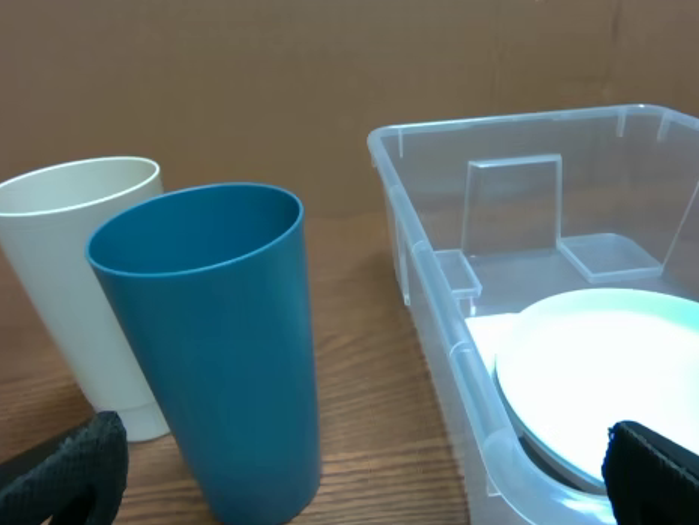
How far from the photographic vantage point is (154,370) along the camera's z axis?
0.204 meters

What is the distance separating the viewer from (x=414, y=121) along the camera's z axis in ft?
1.911

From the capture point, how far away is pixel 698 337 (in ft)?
1.043

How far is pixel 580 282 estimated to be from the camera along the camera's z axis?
0.438 m

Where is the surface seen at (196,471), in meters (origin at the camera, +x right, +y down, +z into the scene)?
(-0.076, 0.104, 0.245)

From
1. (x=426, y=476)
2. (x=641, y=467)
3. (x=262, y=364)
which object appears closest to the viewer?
(x=641, y=467)

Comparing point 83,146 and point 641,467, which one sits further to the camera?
point 83,146

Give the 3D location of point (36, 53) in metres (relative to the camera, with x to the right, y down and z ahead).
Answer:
(-0.325, -0.218, 0.519)

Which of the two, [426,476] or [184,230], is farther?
[426,476]

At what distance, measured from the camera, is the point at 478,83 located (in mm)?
568

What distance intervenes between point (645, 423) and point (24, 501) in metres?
0.299

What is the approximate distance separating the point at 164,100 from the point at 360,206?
25.6 cm

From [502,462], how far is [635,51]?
608mm

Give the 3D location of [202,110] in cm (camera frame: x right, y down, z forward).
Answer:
(-16.6, -17.1, 55.8)

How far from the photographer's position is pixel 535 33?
54.7 cm

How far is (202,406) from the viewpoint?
209 millimetres

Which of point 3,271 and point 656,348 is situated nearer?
point 656,348

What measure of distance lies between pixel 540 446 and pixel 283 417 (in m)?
0.139

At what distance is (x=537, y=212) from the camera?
0.476 meters

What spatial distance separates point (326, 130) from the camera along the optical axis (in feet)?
1.898

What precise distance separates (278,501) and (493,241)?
13.02 inches

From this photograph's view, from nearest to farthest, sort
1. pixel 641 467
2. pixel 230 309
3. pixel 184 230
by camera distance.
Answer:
pixel 641 467 < pixel 230 309 < pixel 184 230

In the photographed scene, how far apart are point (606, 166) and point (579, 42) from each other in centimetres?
19.0
